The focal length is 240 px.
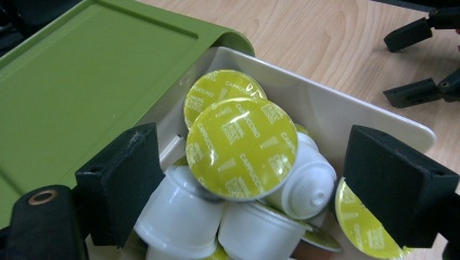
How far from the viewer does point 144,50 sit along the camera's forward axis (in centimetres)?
14.1

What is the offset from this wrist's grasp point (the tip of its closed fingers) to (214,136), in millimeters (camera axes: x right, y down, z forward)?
(-17, -4, 1)

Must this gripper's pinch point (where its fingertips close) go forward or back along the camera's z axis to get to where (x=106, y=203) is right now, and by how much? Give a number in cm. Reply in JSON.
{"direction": "back", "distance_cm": 5.0}

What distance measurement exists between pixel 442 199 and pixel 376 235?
77 mm

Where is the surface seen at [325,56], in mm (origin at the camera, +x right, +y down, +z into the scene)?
(117, -90, 289)

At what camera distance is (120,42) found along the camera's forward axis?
0.488 feet

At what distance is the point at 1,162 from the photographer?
0.111 metres

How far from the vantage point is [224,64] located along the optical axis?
152 millimetres

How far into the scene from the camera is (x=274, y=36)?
31.8 cm

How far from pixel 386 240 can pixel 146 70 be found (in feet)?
0.522

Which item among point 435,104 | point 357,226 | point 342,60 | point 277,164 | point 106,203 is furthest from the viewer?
point 342,60

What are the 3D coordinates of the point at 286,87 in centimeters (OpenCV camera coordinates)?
(3.3, -2.6, 14.0)

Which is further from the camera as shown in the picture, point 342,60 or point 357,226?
point 342,60

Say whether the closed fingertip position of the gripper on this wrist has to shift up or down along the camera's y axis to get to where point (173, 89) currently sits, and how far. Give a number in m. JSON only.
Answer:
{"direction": "up", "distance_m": 0.031}

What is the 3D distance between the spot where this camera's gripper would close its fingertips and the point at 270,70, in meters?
0.050

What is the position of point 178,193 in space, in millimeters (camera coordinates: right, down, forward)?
(-25, 31, 115)

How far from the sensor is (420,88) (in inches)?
8.30

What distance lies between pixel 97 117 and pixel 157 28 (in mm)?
70

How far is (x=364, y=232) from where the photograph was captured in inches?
4.90

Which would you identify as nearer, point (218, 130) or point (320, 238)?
point (218, 130)

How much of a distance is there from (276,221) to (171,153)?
0.274ft

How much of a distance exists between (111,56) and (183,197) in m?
0.097

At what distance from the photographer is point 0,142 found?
11.9 cm

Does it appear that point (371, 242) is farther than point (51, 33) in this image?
No

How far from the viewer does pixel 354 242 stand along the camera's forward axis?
0.404 ft

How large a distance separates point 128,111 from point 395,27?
0.342 metres

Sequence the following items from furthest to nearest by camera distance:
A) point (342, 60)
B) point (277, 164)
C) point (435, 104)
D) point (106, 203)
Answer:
point (342, 60) → point (435, 104) → point (277, 164) → point (106, 203)
